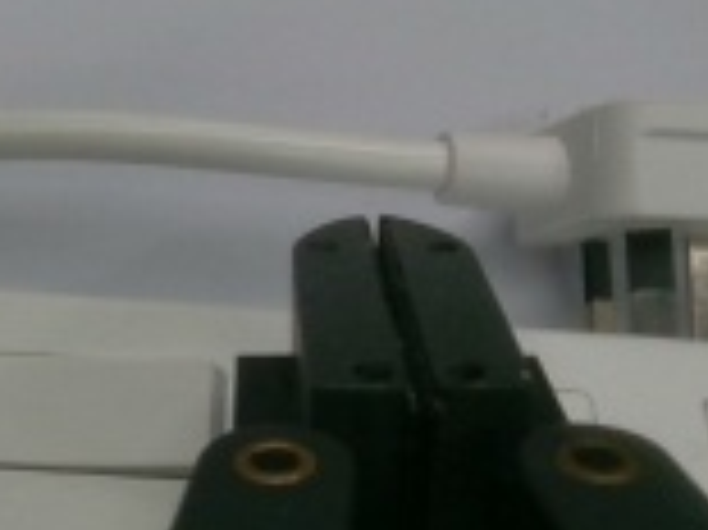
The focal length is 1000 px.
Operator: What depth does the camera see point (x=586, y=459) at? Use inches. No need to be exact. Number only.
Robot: 3
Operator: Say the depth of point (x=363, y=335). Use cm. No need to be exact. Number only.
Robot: 9
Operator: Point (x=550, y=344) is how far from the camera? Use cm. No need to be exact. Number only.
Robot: 13
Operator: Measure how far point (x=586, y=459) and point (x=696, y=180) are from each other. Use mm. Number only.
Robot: 71
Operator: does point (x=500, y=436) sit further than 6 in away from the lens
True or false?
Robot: False
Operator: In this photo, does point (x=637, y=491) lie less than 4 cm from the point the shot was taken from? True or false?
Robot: False
